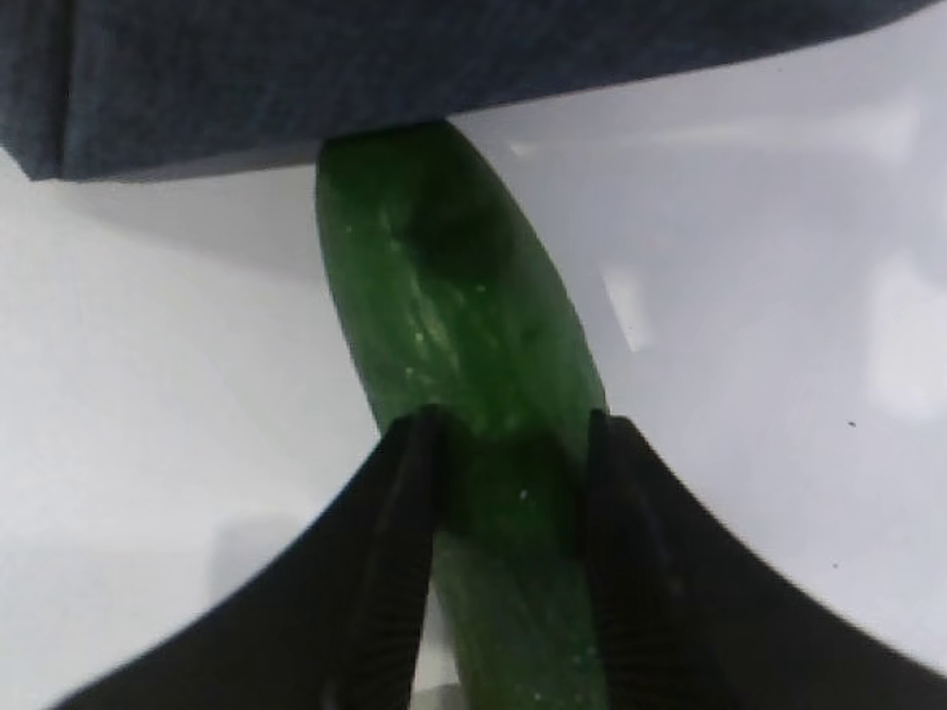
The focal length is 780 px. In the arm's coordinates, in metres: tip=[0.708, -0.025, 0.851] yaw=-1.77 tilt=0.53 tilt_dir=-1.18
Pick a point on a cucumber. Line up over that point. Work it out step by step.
Cucumber: at (459, 319)
Spot straight below the gripper: (507, 462)
Error right in the image ≈ -0.009 m
Error up in the image ≈ 0.024 m
Image right, in the arm's axes = (cos(yaw), sin(yaw)) = (cos(-1.77), sin(-1.77)) = (-0.198, -0.980)
Image up, in the arm's axes = (-sin(yaw), cos(yaw)) = (0.980, -0.198)
Move = error right * image right + error up * image up = -0.009 * (-0.198, -0.980) + 0.024 * (0.980, -0.198) = (0.025, 0.004) m
Target = tip + move = (0.708, -0.025) + (0.025, 0.004) = (0.733, -0.021) m
Distance to move = sqrt(0.025^2 + 0.004^2) = 0.025 m
Lined up before the move (within 0.02 m)? 0.025 >= 0.02, so no
